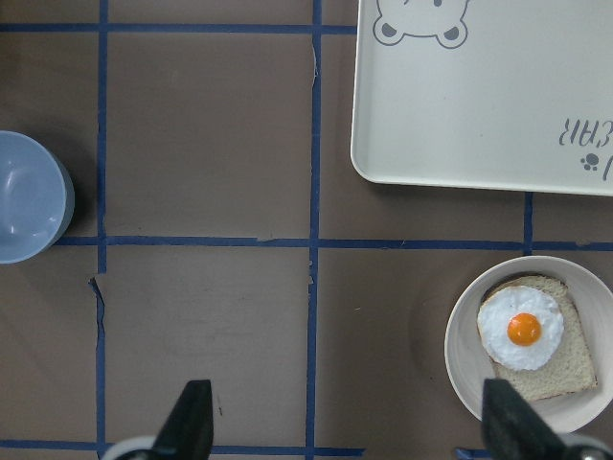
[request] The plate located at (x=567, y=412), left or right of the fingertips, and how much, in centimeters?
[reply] right 26.9
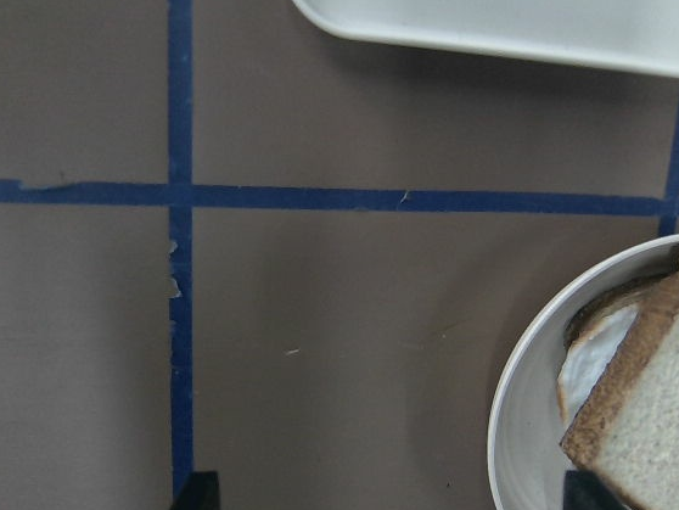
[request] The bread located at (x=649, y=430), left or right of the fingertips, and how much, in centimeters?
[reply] right 12.4
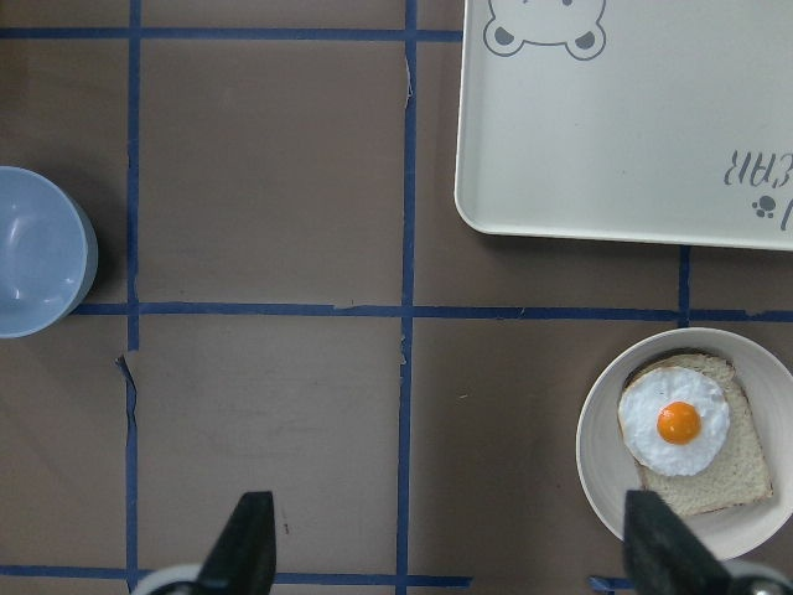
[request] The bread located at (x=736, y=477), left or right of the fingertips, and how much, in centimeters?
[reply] right 26.9
